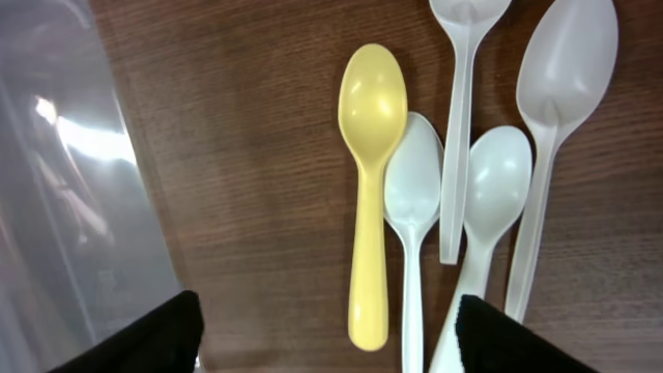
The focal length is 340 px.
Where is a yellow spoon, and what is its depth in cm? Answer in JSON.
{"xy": [371, 99], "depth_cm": 15.6}
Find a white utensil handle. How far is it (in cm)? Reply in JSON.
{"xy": [457, 151], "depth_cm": 15.7}
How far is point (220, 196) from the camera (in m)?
0.190
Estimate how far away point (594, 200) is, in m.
0.161
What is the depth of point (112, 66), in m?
0.186
